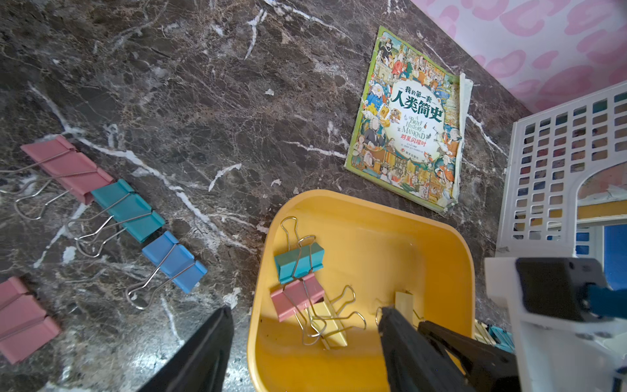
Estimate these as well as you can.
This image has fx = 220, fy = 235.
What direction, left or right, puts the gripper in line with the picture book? right
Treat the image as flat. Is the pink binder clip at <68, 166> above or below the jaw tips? above
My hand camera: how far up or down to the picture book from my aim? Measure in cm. up by 1.9
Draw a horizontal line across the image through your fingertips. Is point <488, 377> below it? yes
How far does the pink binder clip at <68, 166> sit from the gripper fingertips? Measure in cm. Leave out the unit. 21.7
